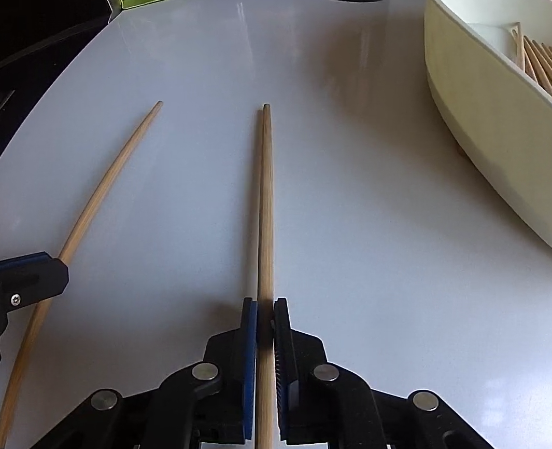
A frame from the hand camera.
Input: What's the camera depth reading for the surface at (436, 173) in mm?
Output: 166 mm
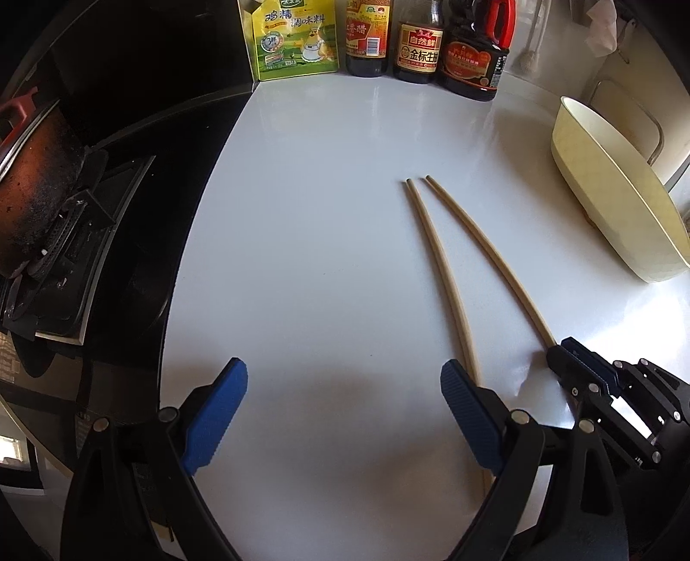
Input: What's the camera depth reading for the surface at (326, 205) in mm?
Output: 187 mm
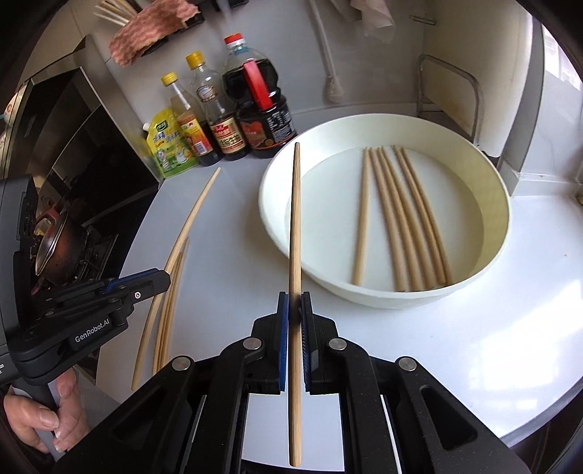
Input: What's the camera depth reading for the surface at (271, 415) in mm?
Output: 184 mm
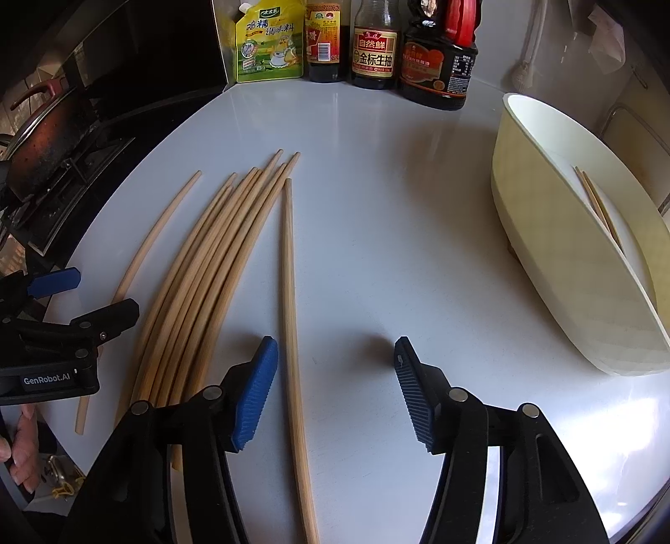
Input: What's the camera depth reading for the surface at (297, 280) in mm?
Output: 146 mm
